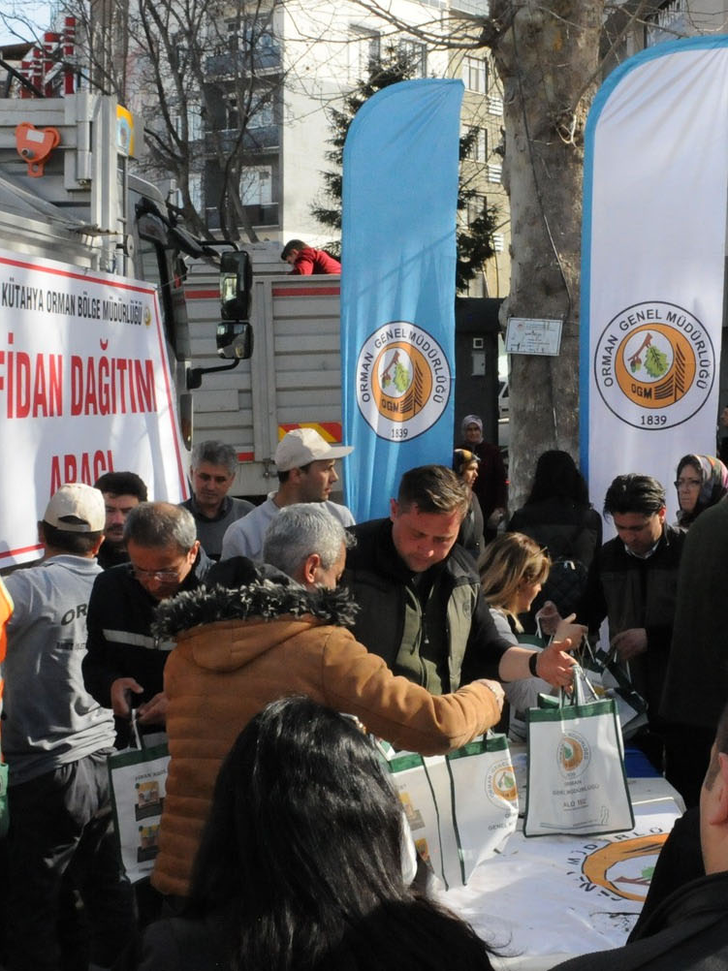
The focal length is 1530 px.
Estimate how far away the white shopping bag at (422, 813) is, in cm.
428.9
